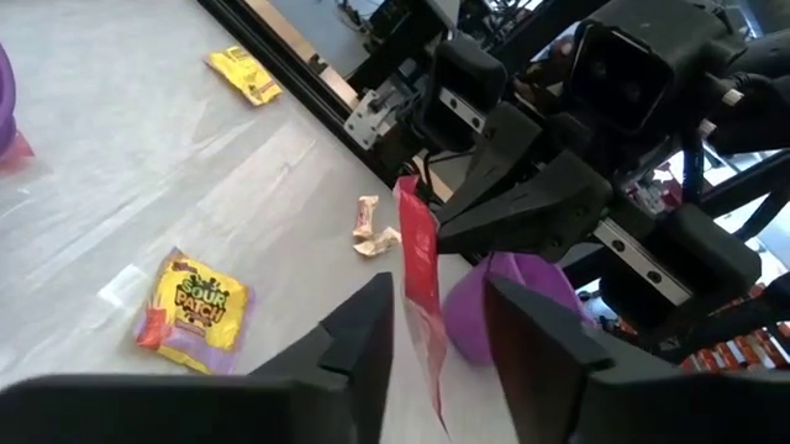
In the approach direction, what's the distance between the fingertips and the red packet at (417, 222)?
42mm.
